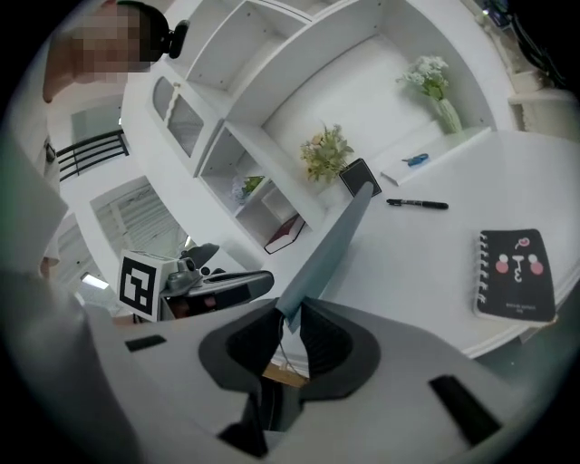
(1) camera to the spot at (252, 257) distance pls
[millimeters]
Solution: It's 1106 millimeters away.
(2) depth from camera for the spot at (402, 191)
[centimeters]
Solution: It's roughly 29 centimeters from the lens.
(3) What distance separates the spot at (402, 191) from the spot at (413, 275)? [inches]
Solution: About 10 inches, straight-line.
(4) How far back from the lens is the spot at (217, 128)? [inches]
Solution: The spot at (217, 128) sits about 14 inches away.
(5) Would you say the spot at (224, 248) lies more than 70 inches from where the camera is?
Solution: nope
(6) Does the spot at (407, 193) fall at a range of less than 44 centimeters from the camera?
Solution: yep
